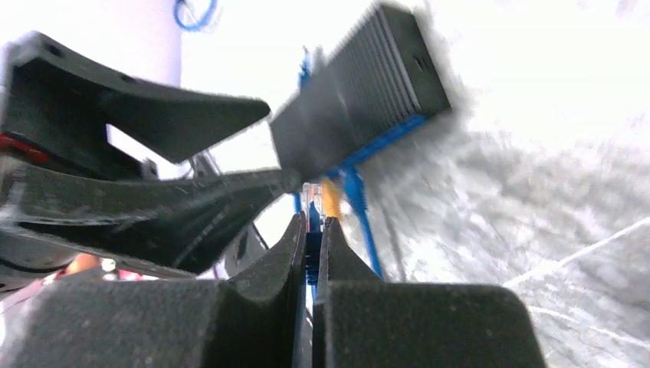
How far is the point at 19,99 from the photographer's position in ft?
0.46

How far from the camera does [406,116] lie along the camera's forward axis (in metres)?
0.17

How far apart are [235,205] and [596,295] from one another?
0.552 feet

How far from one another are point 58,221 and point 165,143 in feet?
0.33

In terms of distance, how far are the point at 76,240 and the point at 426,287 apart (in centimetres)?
14.2

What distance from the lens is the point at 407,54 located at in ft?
0.56

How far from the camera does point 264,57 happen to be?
0.34 metres

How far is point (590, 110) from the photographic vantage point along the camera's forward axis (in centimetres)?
12.9

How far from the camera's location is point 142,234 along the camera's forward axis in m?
0.15

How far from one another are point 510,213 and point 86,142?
211 millimetres

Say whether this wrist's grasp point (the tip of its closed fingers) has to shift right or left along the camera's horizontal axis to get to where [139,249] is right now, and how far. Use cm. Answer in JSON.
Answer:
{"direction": "left", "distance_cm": 8.2}

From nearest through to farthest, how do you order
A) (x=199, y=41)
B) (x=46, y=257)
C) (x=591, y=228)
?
(x=591, y=228) < (x=46, y=257) < (x=199, y=41)

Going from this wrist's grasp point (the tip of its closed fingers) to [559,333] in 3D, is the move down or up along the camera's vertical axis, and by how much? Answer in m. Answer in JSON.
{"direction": "down", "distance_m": 0.049}

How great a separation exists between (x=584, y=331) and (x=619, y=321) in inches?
0.56

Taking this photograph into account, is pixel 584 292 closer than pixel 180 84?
Yes

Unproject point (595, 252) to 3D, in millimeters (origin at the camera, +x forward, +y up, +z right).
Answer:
(133, -28, 107)

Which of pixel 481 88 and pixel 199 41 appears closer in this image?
pixel 481 88

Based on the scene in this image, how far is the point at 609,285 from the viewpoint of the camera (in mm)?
130

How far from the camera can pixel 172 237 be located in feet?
0.55

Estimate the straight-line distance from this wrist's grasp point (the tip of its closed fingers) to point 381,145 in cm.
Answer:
7.6

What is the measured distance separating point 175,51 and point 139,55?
6.1 centimetres

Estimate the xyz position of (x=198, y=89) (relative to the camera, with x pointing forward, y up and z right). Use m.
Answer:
(0.542, 0.152, -0.217)

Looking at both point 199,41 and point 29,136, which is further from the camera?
point 199,41

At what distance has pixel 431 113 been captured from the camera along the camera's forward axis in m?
0.17

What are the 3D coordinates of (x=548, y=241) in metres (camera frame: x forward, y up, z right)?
(0.146, -0.026, 0.097)

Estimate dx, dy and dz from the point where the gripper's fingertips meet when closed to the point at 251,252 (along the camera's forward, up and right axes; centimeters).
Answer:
(27.9, -7.1, -9.7)

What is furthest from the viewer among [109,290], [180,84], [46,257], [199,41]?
[180,84]
